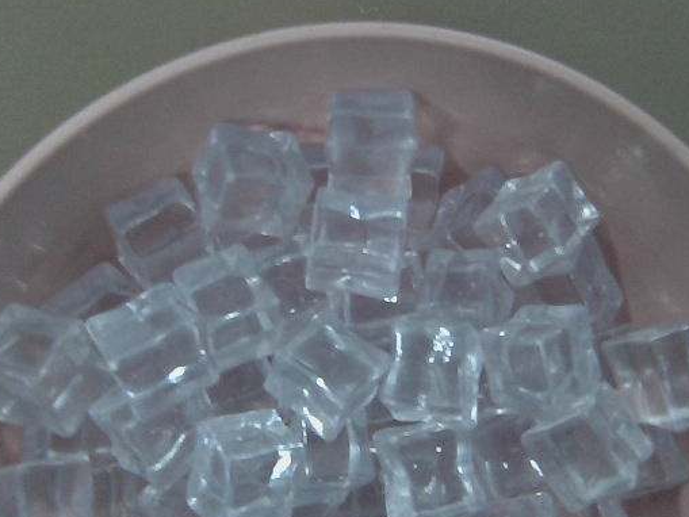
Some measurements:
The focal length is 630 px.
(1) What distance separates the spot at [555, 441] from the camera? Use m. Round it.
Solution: 0.16 m
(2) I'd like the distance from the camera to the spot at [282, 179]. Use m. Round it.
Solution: 0.17 m
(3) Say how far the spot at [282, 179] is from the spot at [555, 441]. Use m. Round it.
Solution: 0.10 m
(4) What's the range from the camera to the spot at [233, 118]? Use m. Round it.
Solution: 0.17 m
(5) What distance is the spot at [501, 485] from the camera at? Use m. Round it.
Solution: 0.16 m
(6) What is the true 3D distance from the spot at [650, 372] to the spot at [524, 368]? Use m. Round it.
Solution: 0.03 m
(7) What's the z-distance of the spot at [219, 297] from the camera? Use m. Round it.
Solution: 0.17 m
